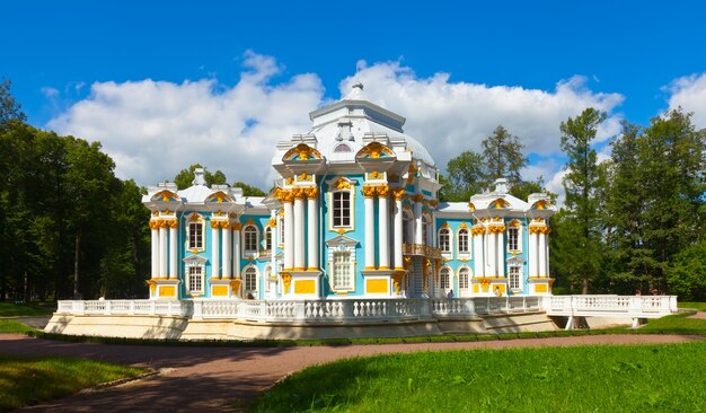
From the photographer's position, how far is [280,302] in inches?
816

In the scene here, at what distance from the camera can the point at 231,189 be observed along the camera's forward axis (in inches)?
1686

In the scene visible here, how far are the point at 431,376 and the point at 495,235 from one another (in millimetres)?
31060

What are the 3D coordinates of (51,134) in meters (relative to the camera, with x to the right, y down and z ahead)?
(-23.04, -5.47, 47.47)

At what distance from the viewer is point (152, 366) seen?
1370 centimetres

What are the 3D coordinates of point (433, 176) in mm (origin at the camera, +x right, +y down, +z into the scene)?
(5032, -1865, 38781)

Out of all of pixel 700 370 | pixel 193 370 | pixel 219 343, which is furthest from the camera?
pixel 219 343

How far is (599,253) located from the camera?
4219 centimetres

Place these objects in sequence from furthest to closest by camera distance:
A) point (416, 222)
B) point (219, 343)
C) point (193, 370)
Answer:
point (416, 222), point (219, 343), point (193, 370)

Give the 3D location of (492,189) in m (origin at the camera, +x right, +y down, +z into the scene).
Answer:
(13.29, -1.67, 59.28)

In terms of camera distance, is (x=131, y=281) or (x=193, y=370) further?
(x=131, y=281)

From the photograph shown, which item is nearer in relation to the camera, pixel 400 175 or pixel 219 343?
pixel 219 343

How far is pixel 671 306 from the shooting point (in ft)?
89.1

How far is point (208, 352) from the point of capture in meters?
16.5

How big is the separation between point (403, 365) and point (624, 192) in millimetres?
37115

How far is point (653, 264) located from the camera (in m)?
40.7

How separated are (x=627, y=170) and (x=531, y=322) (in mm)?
18331

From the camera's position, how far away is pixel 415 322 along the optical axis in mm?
21219

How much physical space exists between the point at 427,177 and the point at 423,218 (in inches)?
110

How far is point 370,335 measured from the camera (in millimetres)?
20172

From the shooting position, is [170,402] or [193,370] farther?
[193,370]

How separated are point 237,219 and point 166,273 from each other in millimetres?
5614

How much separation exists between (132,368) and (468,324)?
47.2ft
